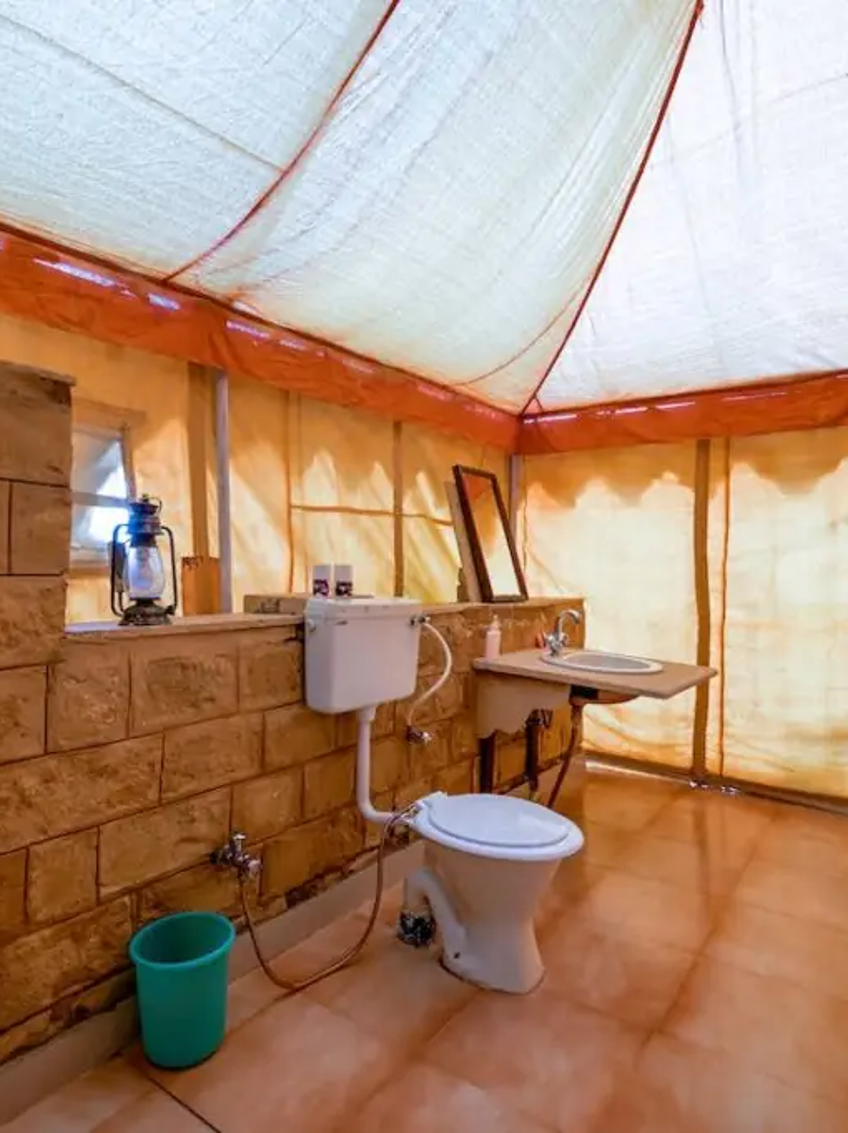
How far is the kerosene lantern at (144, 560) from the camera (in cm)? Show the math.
Opposite edges: (143, 495), (147, 625)
Physical size: about 32.5 cm
Apparent size = sqrt((147 - 143)^2 + (625 - 495)^2) = 130 px
Focal length: about 650 px
Distance from the camera = focal length * physical size / apparent size = 650 * 32.5 / 130 = 162.5 cm
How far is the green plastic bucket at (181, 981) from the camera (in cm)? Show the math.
Opposite edges: (181, 912), (181, 1069)
Physical size: about 34.9 cm
Apparent size = 1069 - 912 = 157 px
Distance from the camera = focal length * physical size / apparent size = 650 * 34.9 / 157 = 144.5 cm
